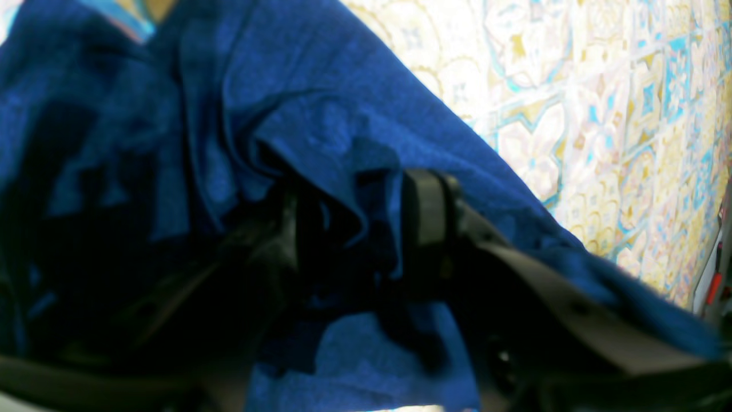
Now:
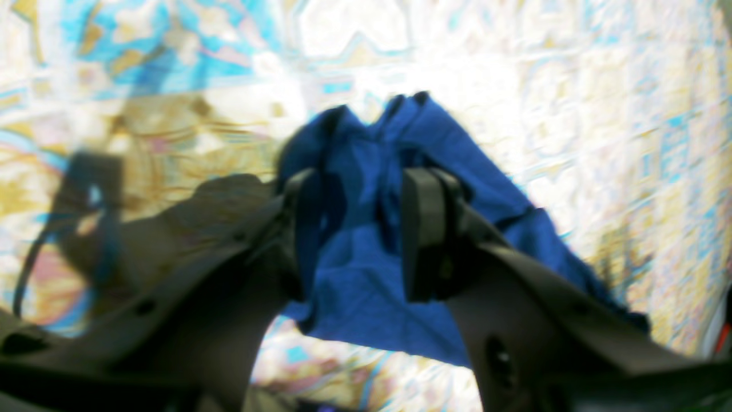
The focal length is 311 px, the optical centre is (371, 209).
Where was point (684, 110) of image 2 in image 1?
[687, 31]
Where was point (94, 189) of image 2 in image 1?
out of view
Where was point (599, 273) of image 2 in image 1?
[588, 242]
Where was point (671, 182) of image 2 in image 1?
[672, 121]
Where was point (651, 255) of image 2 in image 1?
[645, 212]
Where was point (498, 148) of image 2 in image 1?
[447, 76]
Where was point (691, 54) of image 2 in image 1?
out of view
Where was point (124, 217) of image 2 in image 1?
out of view
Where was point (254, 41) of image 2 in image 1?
out of view
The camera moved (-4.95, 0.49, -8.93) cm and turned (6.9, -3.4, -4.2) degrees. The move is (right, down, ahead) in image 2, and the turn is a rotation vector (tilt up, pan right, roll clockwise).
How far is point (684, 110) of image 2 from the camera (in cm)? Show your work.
Match in image 1: (687, 31)
Lens distortion: too large to triangulate
Depth by eye ~ 40.1 cm
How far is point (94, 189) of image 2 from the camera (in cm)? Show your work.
Match in image 1: out of view, so can't triangulate
Depth by eye ~ 13.5 cm
